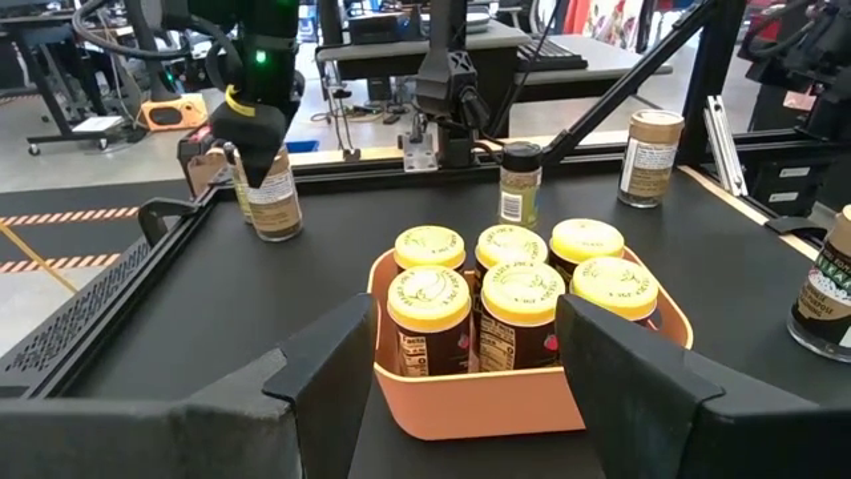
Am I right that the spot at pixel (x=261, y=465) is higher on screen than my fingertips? No.
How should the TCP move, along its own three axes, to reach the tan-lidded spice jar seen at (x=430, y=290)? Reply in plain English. It's 1.0 centimeters to the left, 5.9 centimeters down and 13.7 centimeters forward in the gripper's frame.
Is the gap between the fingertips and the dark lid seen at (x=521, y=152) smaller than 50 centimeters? Yes
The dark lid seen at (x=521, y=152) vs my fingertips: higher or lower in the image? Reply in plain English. In the image, the dark lid seen at (x=521, y=152) appears higher than the fingertips.
